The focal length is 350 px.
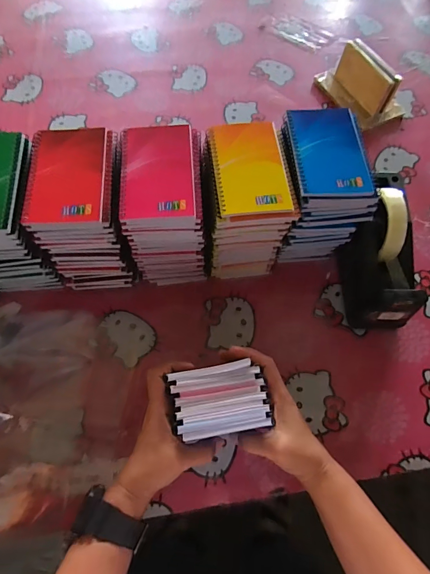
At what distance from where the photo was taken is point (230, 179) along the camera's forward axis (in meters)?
0.397

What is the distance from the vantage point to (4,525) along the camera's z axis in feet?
1.264

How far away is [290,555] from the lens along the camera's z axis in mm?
920

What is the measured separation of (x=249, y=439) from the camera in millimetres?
336

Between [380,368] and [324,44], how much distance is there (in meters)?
0.696

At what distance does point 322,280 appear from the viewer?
526 mm

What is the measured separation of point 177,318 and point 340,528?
297mm

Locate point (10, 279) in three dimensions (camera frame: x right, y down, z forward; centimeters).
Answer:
(-27.5, -1.0, 47.2)

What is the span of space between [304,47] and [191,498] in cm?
86.3

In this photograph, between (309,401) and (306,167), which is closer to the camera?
(306,167)

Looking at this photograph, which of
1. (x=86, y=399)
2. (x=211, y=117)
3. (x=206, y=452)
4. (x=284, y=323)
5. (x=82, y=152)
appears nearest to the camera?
(x=206, y=452)

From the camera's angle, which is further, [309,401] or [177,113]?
[177,113]

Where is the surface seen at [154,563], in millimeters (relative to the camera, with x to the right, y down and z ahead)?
(-162, 742, 941)

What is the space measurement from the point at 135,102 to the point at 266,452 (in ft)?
2.087

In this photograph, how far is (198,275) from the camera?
51.1cm

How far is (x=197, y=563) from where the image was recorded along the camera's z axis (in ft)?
3.098

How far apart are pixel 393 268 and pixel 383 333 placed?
0.107 metres

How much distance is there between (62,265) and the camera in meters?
0.449

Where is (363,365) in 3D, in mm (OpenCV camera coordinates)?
(203, 107, 480)

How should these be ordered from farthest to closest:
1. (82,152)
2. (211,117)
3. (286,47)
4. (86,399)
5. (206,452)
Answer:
(286,47) → (211,117) → (86,399) → (82,152) → (206,452)

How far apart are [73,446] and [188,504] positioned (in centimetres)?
15.4

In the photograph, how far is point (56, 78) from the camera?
681 mm
